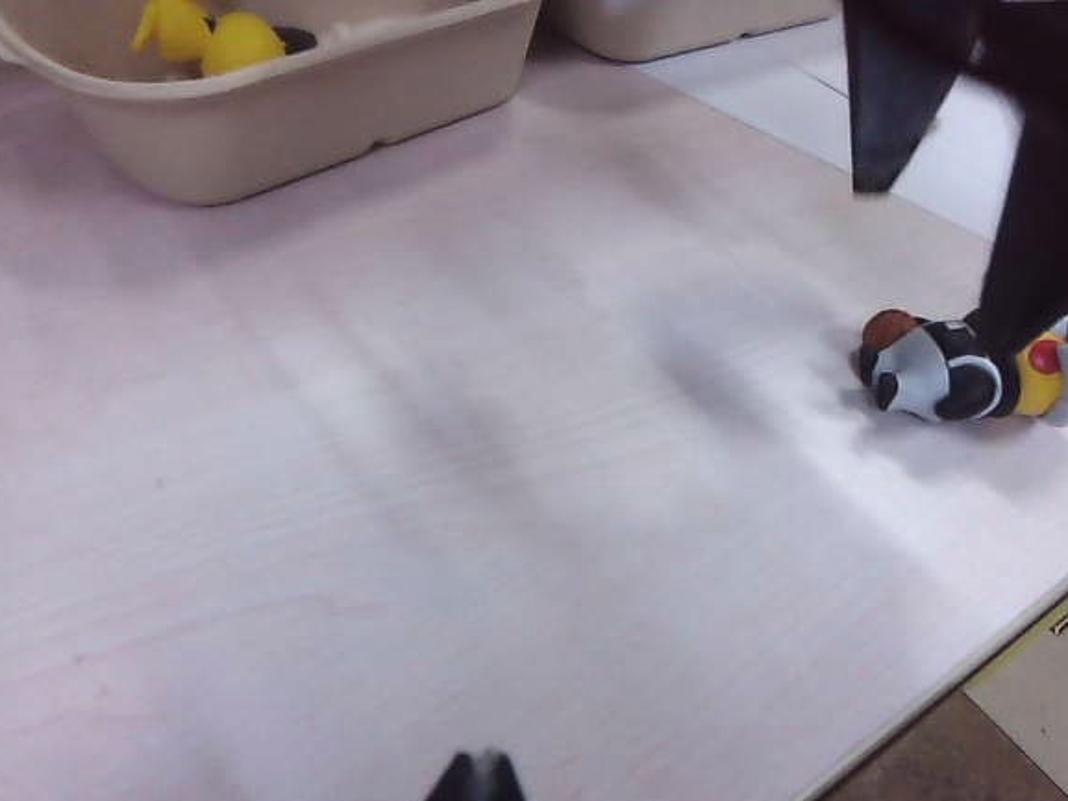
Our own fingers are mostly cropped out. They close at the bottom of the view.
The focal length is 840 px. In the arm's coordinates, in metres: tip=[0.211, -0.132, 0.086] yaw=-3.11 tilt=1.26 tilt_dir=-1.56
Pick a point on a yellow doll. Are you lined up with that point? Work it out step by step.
Yellow doll: pixel (210, 37)
Where the gripper would land if it went straight down: below the picture
Offset right in the picture ≈ -0.114 m
Offset up in the picture ≈ 0.257 m
Picture right, in the arm's axes = (cos(yaw), sin(yaw)) = (cos(-3.11), sin(-3.11)) = (-1.000, -0.032)
Picture up, in the arm's axes = (-sin(yaw), cos(yaw)) = (0.032, -1.000)
Move = offset right × picture right + offset up × picture up = -0.114 × (-1.000, -0.032) + 0.257 × (0.032, -1.000) = (0.122, -0.253) m
New position = tip + move = (0.211, -0.132) + (0.122, -0.253) = (0.333, -0.385) m
Length of the move = √(0.122² + (-0.253)²) = 0.281 m
Lined up (within 0.02 m)? 0.281 ≥ 0.02, so no
